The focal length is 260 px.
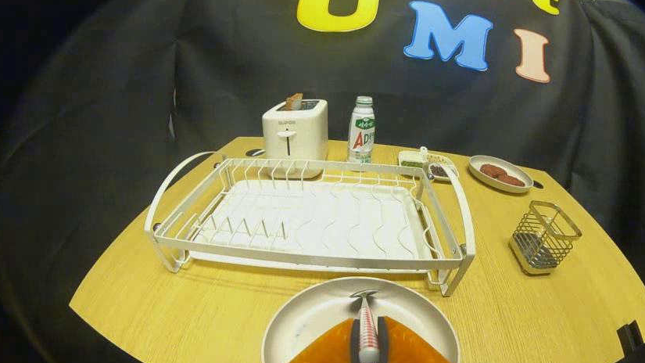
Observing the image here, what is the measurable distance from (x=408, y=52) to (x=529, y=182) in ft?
2.17

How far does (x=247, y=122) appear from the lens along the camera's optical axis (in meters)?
0.94

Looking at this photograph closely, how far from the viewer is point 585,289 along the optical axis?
21.9cm

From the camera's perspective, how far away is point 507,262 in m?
0.32

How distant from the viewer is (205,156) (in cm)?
97.1

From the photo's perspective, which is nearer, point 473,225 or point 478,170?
point 473,225

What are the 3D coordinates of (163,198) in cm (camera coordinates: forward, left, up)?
(53.4, 39.0, -2.6)

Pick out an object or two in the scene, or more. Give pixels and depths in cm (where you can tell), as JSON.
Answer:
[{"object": "white toaster", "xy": [294, 133], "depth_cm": 51.5}, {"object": "dish rack", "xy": [311, 219], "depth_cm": 43.1}, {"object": "round white plate", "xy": [303, 321], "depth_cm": 23.7}, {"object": "small wire basket", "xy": [544, 237]}, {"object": "little box", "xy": [416, 159], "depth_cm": 67.9}, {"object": "spoon", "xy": [366, 321]}]

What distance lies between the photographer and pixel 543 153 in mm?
816

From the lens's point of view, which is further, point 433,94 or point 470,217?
point 433,94

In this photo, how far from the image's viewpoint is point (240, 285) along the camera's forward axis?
0.31 m

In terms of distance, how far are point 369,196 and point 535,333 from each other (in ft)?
1.31

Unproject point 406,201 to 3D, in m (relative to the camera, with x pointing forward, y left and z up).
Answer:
(0.466, -0.159, -0.041)

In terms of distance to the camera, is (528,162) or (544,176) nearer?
(544,176)

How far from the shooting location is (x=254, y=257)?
29.4 centimetres

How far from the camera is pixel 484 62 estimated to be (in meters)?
0.76

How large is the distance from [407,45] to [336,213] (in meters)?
0.77

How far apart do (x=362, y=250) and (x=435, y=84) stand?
80.0 cm
